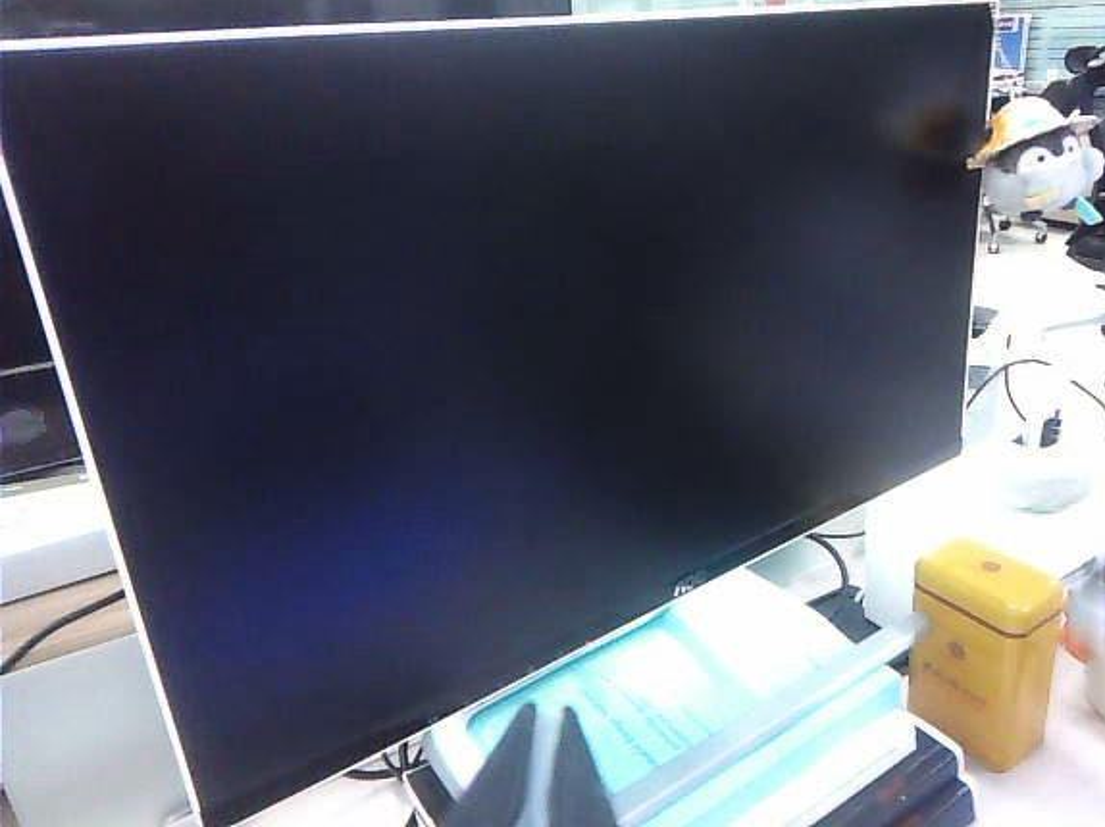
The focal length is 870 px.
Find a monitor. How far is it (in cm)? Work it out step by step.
Location: (501, 366)
Endpoints: (493, 28), (520, 677)
Size in pixels = sqrt((520 - 493)^2 + (677 - 28)^2) = 650 px
Real size: about 30.7 cm
Depth = focal length * real size / size in pixels = 870 * 30.7 / 650 = 41.1 cm
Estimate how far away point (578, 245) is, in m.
0.393
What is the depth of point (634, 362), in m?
0.429
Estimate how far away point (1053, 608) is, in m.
0.564
